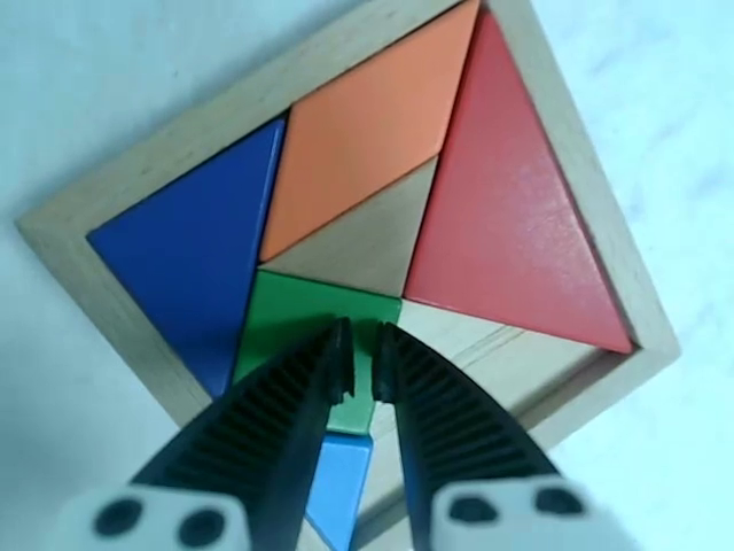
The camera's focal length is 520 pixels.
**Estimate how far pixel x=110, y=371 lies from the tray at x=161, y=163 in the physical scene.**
approximately 2.0 in

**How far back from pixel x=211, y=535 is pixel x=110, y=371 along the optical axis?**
approximately 2.1 in

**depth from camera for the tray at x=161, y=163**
approximately 4.3 in

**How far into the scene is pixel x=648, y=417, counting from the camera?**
approximately 6.3 in

